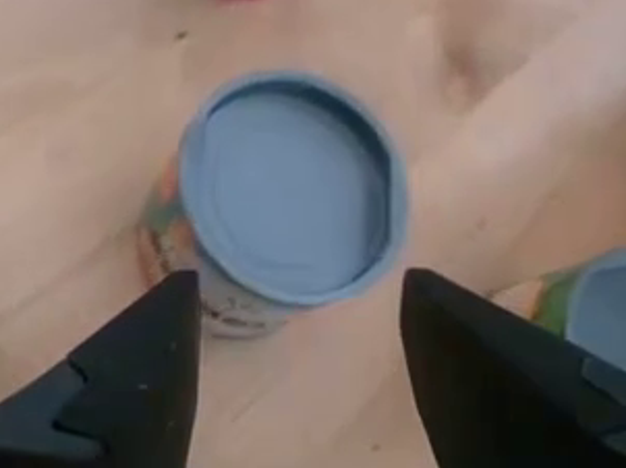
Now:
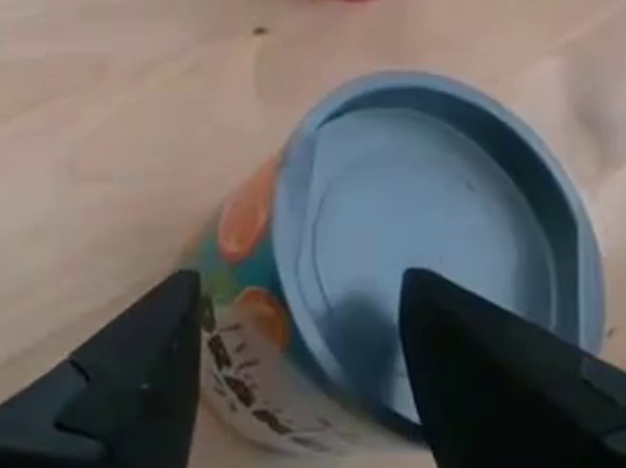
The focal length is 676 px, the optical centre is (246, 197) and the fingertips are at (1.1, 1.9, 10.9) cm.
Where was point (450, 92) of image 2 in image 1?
[300, 80]
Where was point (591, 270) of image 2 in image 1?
[401, 189]
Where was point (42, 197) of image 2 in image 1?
[29, 188]
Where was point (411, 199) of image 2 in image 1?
[280, 158]
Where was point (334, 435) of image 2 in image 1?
[266, 316]
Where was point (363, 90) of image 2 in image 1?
[236, 87]
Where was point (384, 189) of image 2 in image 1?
[261, 154]
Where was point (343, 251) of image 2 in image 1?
[238, 202]
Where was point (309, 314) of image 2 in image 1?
[217, 245]
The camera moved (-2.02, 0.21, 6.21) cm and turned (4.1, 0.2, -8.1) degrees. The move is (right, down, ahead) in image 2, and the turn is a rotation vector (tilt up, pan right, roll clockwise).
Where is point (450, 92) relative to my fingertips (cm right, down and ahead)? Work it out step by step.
Same point in image 1: (300, 80)
Lens distortion: small
Without the rotation = (300, 80) rotated by (-4.1, -0.2, 8.1) degrees = (310, 138)
Disparity in x = 310 - 450 = -140 px
Pixels from centre = 310 - 246 = 64 px
Depth = (focal length · move right - pixels from centre · move ahead) / disparity = (676 · (-2.02) - 64 · 6.21) / (-140) = (-1365.52 - 397.44) / (-140) = -1762.96 / (-140) = 12.6 cm
Right of the camera = (x - centre x) · depth / focal length = (450 - 246) · 12.6 / 676 = 3.8 cm
Down from the camera = (y - centre y) · depth / focal length = (92 - 197) · 12.6 / 676 = -2.0 cm
Offset = (right, down, depth) - fingertips = (3.8, -2.0, 12.6) - (1.1, 1.9, 10.9) = (2.7, -3.9, 1.7) cm
Between the fingers? no
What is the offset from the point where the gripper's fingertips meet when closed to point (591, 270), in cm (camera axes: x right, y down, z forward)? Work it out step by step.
Same point in image 1: (401, 189)
Lens distortion: small
Without the rotation = (401, 189) rotated by (-4.1, -0.2, 8.1) degrees = (395, 259)
Disparity in x = 395 - 591 = -196 px
Pixels from centre = 395 - 246 = 149 px
Depth = (focal length · move right - pixels from centre · move ahead) / disparity = (676 · (-2.02) - 149 · 6.21) / (-196) = (-1365.52 - 925.29) / (-196) = -2290.81 / (-196) = 11.7 cm
Right of the camera = (x - centre x) · depth / focal length = (591 - 246) · 11.7 / 676 = 6.0 cm
Down from the camera = (y - centre y) · depth / focal length = (270 - 197) · 11.7 / 676 = 1.3 cm
Offset = (right, down, depth) - fingertips = (6.0, 1.3, 11.7) - (1.1, 1.9, 10.9) = (4.9, -0.6, 0.8) cm
Between the fingers? maybe
